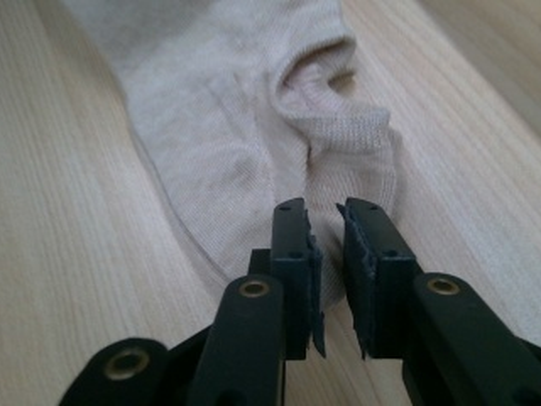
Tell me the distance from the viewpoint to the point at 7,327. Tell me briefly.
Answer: 12.7 cm or so.
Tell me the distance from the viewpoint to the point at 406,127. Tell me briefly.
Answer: 12.9 cm or so.
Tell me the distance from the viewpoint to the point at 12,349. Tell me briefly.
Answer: 12.5 cm or so.
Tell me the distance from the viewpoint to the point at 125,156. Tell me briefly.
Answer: 14.2 cm or so.
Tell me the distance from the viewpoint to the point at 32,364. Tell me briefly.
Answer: 12.2 cm or so.
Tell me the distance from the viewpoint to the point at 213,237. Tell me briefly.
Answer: 11.2 cm or so.
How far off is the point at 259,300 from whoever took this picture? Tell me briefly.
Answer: Looks like 6.0 cm.
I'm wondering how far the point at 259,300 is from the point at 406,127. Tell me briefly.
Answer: Approximately 9.6 cm.
